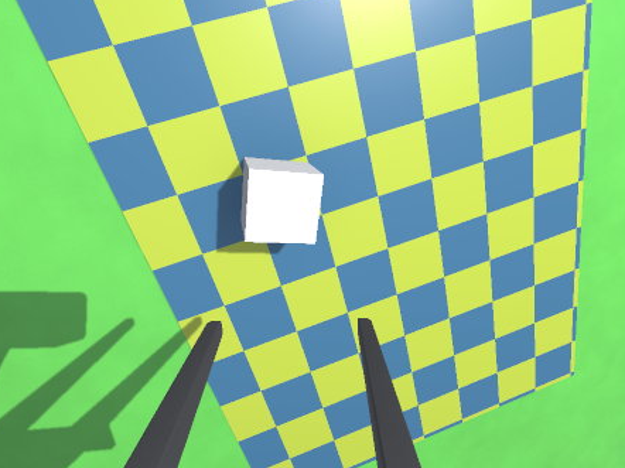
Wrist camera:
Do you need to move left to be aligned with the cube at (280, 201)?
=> yes
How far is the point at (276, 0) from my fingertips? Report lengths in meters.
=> roughly 0.180 meters
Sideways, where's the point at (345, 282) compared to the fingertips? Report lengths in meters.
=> right 0.029 meters
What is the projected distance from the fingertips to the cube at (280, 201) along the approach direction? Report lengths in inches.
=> roughly 3.9 inches
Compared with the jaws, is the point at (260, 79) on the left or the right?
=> left
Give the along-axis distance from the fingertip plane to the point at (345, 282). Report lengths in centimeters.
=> roughly 14.6 centimeters
